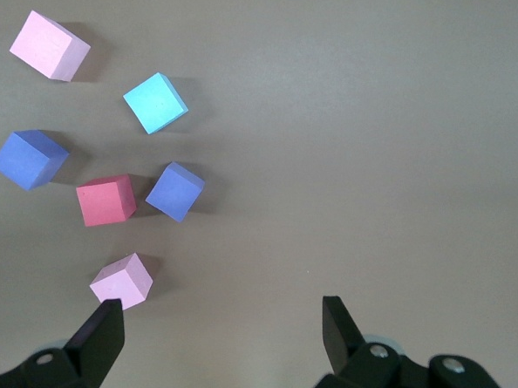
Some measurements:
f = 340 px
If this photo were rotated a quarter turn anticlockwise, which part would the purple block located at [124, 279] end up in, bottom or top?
Bottom.

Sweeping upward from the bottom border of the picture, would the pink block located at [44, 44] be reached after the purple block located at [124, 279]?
Yes.

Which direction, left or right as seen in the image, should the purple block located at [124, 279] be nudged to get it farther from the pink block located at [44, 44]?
Right.

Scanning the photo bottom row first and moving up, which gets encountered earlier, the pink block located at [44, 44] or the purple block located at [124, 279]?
The purple block.

